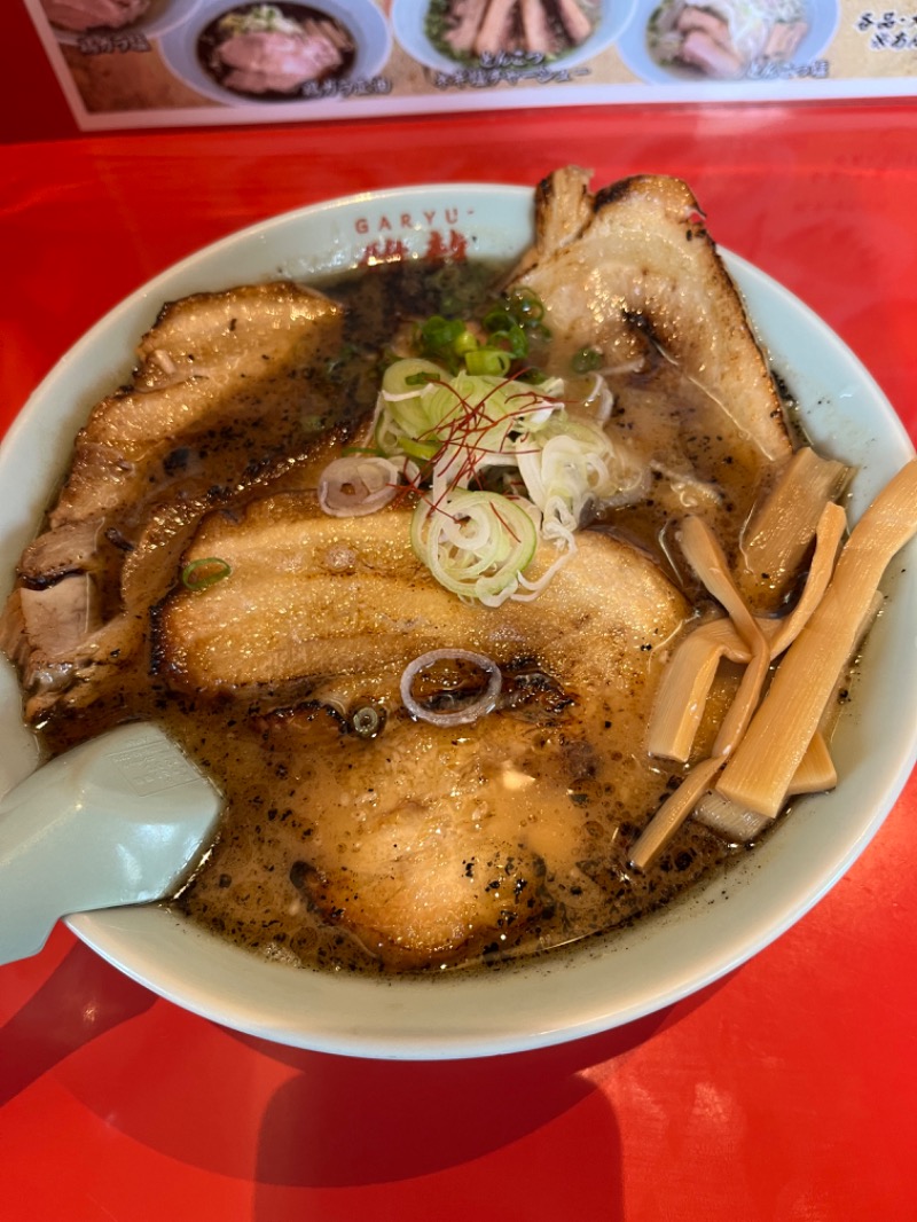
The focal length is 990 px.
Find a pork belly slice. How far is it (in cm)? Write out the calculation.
Pixel: (389, 608)
Edge pixels: (165, 600), (686, 611)
Span in the image = sqrt((686 - 165)^2 + (611 - 600)^2) = 521 px
Physical span ≈ 11.1 cm
Depth = focal length * physical span / span in the image = 990 * 11.1 / 521 = 21.1 cm
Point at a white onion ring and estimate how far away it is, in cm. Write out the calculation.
Pixel: (459, 714)
Edge pixels: (401, 689), (501, 686)
Span in the image = sqrt((501 - 401)^2 + (689 - 686)^2) = 100 px
Physical span ≈ 2.1 cm
Depth = focal length * physical span / span in the image = 990 * 2.1 / 100 = 20.8 cm
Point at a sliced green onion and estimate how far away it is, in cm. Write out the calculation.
Pixel: (476, 542)
Edge pixels: (410, 521), (528, 562)
Span in the image = sqrt((528 - 410)^2 + (562 - 521)^2) = 125 px
Physical span ≈ 2.6 cm
Depth = focal length * physical span / span in the image = 990 * 2.6 / 125 = 20.6 cm
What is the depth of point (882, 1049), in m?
0.195
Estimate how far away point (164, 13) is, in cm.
28.9
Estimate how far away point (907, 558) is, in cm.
19.6
